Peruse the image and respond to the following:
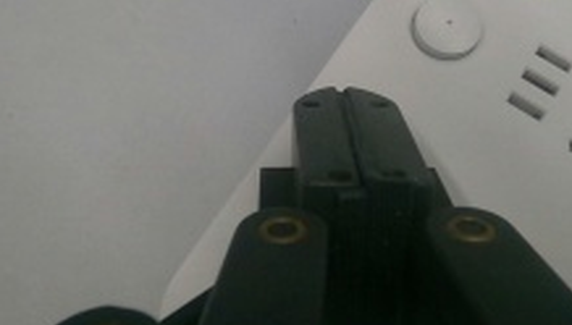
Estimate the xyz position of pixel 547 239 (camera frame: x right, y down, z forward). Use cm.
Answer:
(4.9, 1.4, 11.0)

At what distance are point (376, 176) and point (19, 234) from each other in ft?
0.340

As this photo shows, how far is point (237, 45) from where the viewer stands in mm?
153

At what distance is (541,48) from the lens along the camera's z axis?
0.119 meters

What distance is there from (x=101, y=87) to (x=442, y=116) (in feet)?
0.290

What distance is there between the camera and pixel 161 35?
6.05 inches

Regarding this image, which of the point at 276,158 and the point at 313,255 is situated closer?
the point at 313,255

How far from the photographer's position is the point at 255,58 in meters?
0.152

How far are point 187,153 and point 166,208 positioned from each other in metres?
0.015

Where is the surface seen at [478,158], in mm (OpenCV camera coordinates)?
(38, -1, 114)

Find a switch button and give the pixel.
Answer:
[447, 27]

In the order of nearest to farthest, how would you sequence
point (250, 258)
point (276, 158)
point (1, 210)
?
1. point (250, 258)
2. point (276, 158)
3. point (1, 210)

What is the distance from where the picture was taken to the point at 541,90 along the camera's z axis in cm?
11.7

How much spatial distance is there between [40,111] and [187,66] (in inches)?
1.58

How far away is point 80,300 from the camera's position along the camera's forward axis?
0.454ft

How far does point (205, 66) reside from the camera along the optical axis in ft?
0.497

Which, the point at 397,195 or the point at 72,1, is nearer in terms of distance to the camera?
the point at 397,195

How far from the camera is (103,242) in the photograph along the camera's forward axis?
14.1 cm
